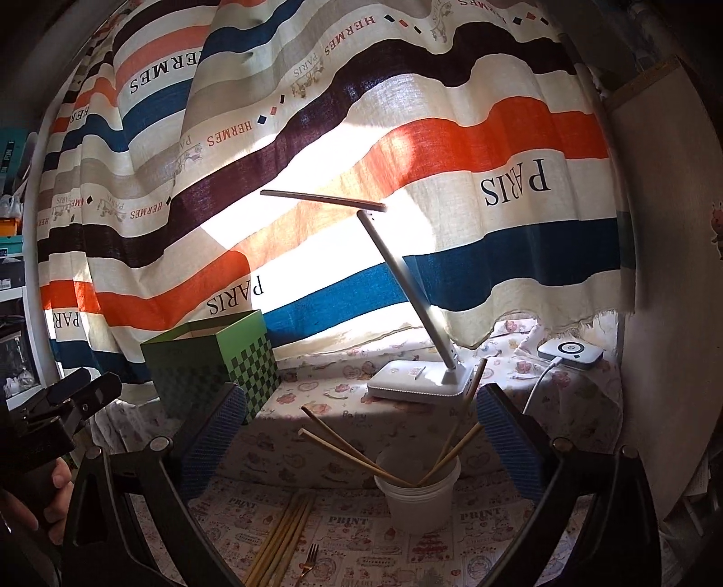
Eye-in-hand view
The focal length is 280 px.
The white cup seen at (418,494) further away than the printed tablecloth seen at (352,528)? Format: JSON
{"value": false}
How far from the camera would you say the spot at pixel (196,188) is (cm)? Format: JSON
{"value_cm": 33.6}
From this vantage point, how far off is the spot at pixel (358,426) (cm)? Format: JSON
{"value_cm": 32.9}
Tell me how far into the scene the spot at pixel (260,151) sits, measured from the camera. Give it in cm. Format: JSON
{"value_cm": 39.8}
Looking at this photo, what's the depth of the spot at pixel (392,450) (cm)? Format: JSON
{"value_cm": 30.6}
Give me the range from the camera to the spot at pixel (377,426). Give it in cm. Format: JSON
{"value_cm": 32.6}
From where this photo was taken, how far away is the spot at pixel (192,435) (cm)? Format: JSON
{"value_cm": 6.8}
